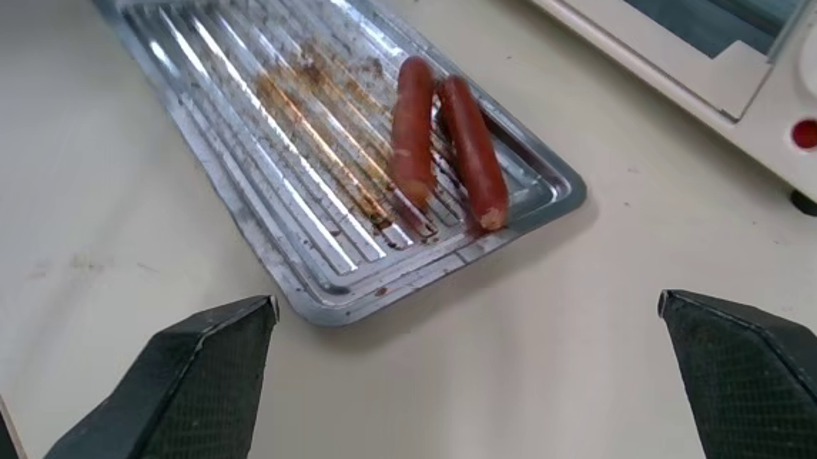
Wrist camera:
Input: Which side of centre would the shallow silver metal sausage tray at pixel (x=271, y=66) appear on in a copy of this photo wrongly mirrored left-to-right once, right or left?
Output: Right
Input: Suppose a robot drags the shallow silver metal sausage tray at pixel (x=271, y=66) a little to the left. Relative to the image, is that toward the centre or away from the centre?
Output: Away from the centre
